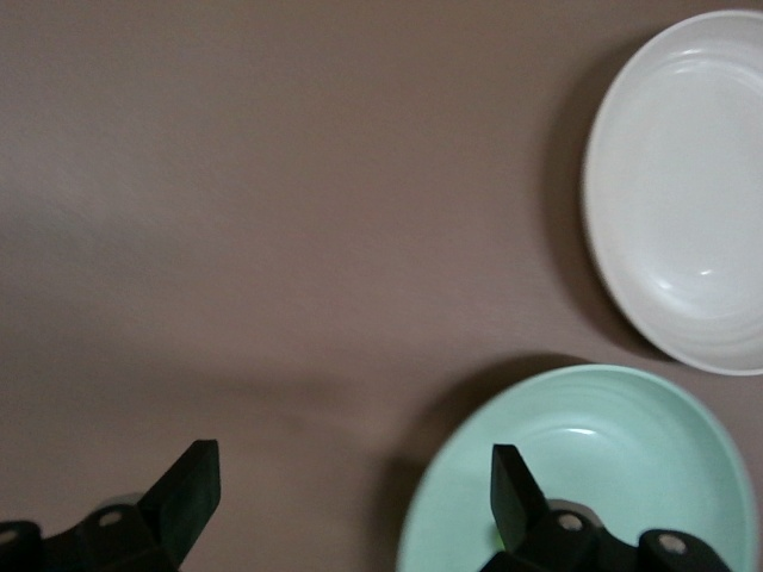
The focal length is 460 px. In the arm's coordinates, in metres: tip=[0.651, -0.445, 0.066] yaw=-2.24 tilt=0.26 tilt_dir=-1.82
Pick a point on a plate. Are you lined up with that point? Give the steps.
Plate: at (674, 157)
Going straight down, the gripper lands at: (332, 417)
Offset right in the image: about 0.206 m
Offset up in the image: about 0.140 m
Image right, in the arm's axes = (cos(yaw), sin(yaw)) = (cos(-2.24), sin(-2.24)) = (-0.620, -0.784)
Image up, in the arm's axes = (-sin(yaw), cos(yaw)) = (0.784, -0.620)
Move = offset right * image right + offset up * image up = 0.206 * (-0.620, -0.784) + 0.140 * (0.784, -0.620) = (-0.018, -0.248) m
New position = tip + move = (0.651, -0.445) + (-0.018, -0.248) = (0.633, -0.693) m
Distance to move = sqrt((-0.018)^2 + (-0.248)^2) = 0.249 m
Lined up (within 0.02 m)? 0.249 >= 0.02, so no
